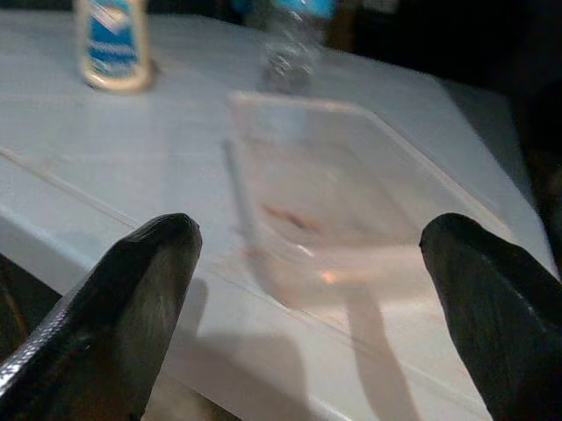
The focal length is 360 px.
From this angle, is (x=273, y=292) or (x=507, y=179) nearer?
(x=273, y=292)

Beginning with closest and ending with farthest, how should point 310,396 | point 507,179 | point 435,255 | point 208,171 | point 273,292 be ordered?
point 435,255, point 310,396, point 273,292, point 208,171, point 507,179

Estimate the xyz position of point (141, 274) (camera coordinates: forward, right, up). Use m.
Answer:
(0.067, -0.026, -0.013)

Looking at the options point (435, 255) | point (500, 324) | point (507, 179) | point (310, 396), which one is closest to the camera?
point (500, 324)

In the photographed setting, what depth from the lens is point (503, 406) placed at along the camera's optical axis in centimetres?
6.9

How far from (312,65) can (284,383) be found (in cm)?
34.1

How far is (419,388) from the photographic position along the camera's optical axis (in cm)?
13.7

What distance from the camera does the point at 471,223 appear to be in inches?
3.49

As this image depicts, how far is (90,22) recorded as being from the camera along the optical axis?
11.75 inches

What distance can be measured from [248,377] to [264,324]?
0.84 inches

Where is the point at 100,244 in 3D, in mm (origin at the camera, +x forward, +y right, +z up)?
(173, -87, -18)

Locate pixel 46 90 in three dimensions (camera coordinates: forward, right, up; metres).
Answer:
(0.322, -0.211, 0.105)

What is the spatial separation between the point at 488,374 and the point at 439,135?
395 millimetres

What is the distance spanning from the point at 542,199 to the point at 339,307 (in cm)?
27.8

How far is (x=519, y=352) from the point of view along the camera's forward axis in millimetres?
64

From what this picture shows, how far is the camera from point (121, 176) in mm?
224

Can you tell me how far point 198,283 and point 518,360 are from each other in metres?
0.125

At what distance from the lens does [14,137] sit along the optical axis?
245 millimetres

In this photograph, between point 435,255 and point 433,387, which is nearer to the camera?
point 435,255

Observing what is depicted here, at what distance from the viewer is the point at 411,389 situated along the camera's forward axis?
0.136m

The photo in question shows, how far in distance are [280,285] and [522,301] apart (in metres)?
0.116

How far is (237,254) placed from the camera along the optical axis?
0.180 meters

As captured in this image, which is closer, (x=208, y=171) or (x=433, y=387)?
(x=433, y=387)
